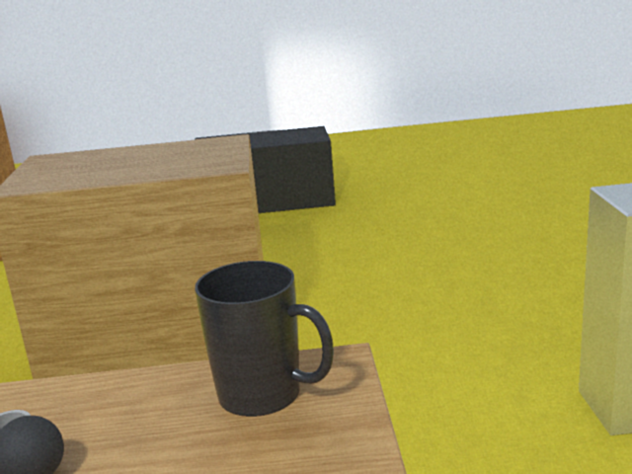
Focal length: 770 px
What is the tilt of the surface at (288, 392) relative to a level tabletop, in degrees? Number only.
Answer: 85
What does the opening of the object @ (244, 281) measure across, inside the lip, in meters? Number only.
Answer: 0.08
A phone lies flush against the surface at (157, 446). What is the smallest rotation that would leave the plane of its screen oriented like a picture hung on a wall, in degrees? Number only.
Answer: 90
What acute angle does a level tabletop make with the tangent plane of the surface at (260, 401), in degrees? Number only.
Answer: 86
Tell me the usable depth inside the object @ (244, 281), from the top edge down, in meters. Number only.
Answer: 0.11
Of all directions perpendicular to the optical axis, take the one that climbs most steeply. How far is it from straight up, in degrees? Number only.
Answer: 22
